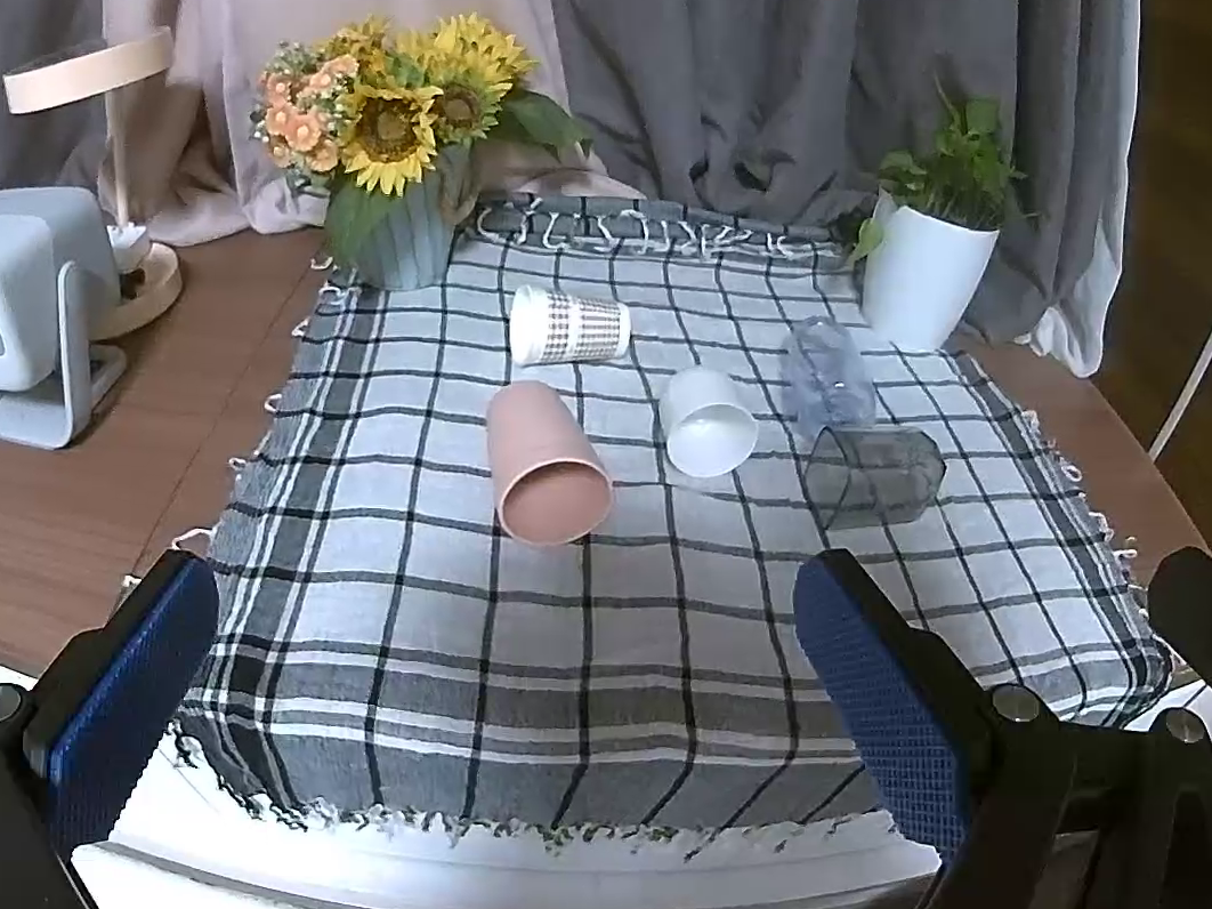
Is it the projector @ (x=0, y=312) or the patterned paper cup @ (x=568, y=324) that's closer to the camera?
the projector

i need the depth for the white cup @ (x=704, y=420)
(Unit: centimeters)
about 49.5 cm

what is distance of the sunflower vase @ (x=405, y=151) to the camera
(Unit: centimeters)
about 56.3 cm

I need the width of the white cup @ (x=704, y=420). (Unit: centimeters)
about 6.3 cm

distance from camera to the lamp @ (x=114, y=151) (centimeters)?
about 71.1 cm

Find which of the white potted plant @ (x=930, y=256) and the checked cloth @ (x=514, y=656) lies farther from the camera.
the white potted plant

